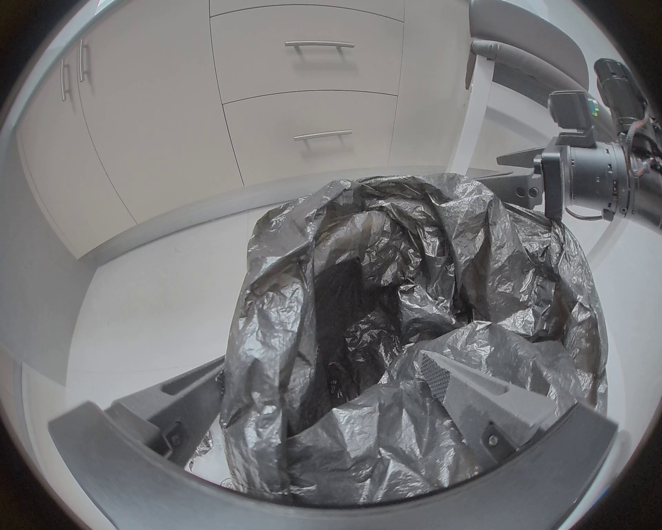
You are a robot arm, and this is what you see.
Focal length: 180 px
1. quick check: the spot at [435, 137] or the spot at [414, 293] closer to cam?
spot at [414, 293]
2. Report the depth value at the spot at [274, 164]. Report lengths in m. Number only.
0.429
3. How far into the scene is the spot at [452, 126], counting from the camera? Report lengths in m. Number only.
0.455
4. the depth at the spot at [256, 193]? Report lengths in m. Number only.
0.518
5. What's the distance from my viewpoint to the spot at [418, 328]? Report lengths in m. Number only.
0.116
